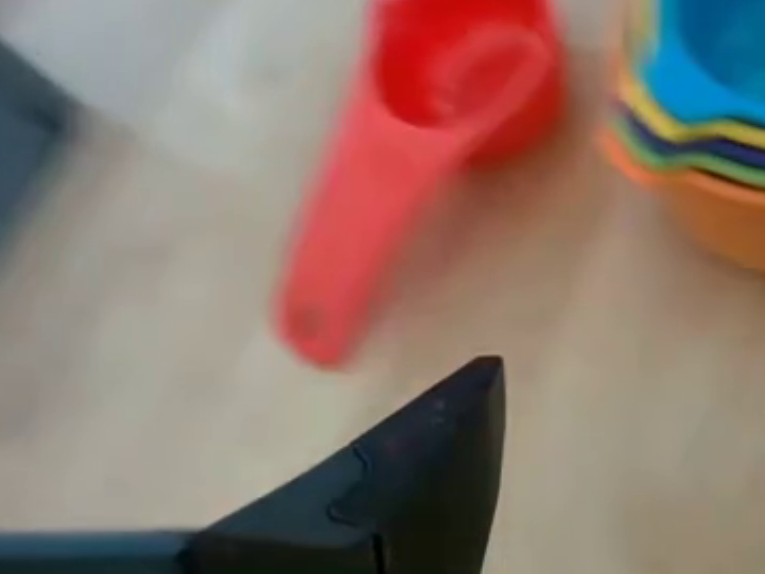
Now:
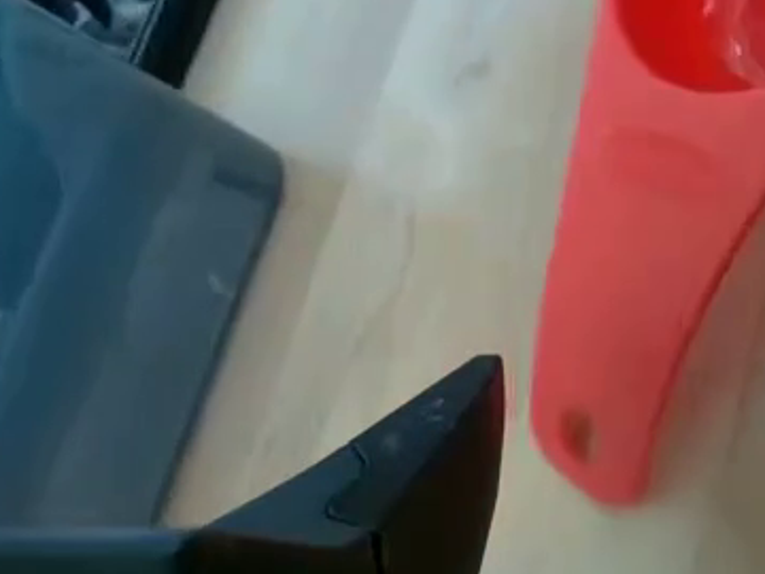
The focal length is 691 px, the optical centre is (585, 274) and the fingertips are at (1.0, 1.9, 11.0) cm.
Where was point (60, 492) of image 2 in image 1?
out of view
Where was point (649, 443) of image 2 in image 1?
[345, 328]
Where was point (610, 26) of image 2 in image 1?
[367, 74]
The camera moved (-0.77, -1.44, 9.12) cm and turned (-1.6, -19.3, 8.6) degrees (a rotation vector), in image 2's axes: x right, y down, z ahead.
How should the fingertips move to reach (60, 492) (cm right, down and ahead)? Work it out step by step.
Same point in image 1: out of view, so can't triangulate
Depth ≈ 19.2 cm
Right of the camera ≈ -14.8 cm
Down from the camera ≈ 6.1 cm
Offset = (right, down, depth) - fingertips = (-14.8, 6.1, 19.2) - (1.0, 1.9, 11.0) = (-15.8, 4.2, 8.2) cm
Would closing now pinch that exact spot? no
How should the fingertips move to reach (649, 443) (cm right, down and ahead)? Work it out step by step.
Same point in image 1: (345, 328)
Lens distortion: small
With the camera's turn undone = (345, 328) rotated by (1.6, 19.3, -8.6) degrees = (595, 322)
Disparity in y = 322 - 443 = -121 px
Pixels from centre = 322 - 274 = 48 px
Depth = (focal length · move down - pixels from centre · move ahead) / disparity = (691 · (-1.44) - 48 · 9.12) / (-121) = (-995.04 - 437.76) / (-121) = -1432.8 / (-121) = 11.8 cm
Right of the camera = (x - centre x) · depth / focal length = (649 - 585) · 11.8 / 691 = 1.1 cm
Down from the camera = (y - centre y) · depth / focal length = (443 - 274) · 11.8 / 691 = 2.9 cm
Offset = (right, down, depth) - fingertips = (1.1, 2.9, 11.8) - (1.0, 1.9, 11.0) = (0.1, 1.0, 0.8) cm
Would closing now pinch that exact spot? maybe
